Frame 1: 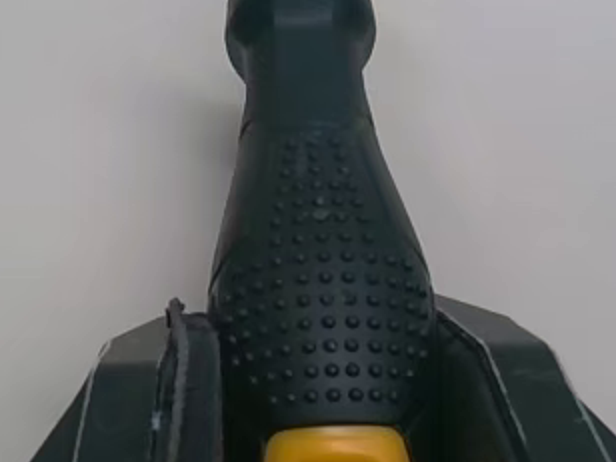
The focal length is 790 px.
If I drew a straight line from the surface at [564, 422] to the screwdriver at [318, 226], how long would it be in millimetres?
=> 32 mm
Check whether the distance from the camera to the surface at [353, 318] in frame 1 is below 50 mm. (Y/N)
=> N
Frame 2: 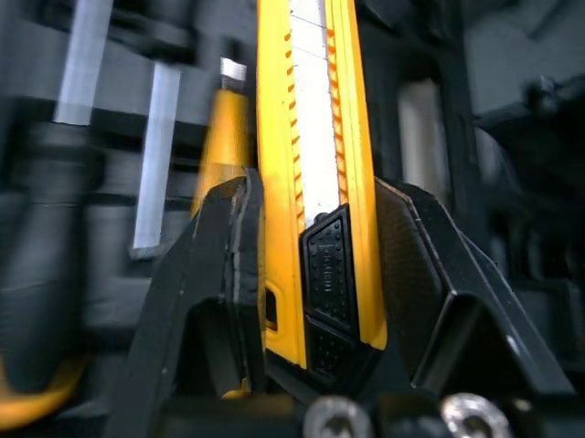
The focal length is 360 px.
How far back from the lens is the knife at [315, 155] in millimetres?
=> 98 mm
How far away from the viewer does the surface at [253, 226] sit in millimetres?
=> 71 mm
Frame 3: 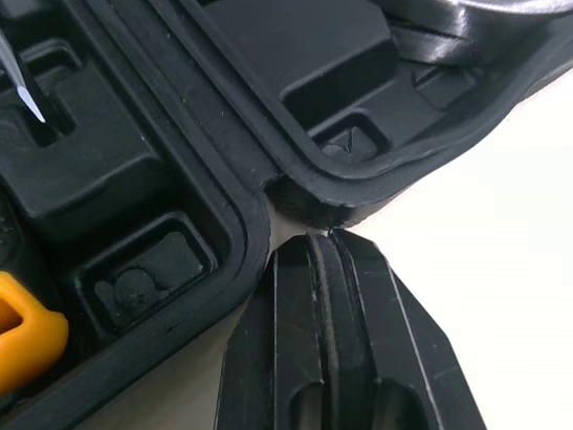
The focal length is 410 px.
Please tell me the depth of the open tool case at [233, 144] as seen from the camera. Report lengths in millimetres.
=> 92 mm
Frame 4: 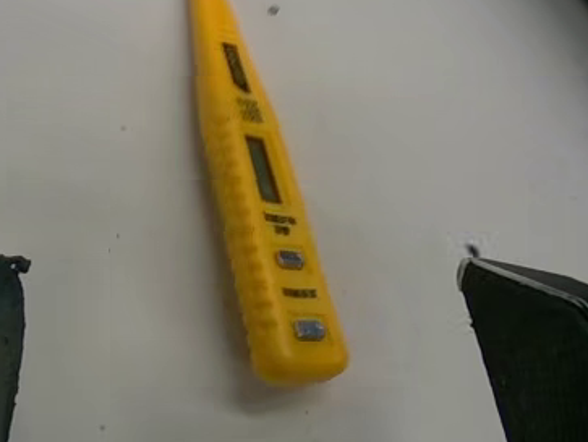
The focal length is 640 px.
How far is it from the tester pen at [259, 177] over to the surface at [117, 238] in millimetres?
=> 34 mm
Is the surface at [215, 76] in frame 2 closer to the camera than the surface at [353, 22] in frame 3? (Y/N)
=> N
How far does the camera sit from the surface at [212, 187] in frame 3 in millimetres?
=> 89 mm
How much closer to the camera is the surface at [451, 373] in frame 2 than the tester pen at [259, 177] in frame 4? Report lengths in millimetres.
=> 77 mm
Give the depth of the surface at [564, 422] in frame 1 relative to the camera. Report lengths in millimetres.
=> 65 mm
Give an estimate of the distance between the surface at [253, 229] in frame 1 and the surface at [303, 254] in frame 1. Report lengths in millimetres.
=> 7 mm
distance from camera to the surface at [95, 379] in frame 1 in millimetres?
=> 68 mm
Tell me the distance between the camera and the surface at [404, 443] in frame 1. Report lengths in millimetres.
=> 76 mm
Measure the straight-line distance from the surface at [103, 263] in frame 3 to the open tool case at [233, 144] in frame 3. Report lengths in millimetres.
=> 42 mm
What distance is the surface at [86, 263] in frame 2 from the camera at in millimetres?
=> 120 mm
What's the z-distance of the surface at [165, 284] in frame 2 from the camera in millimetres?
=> 62 mm
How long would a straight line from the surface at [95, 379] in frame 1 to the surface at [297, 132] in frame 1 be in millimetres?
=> 39 mm
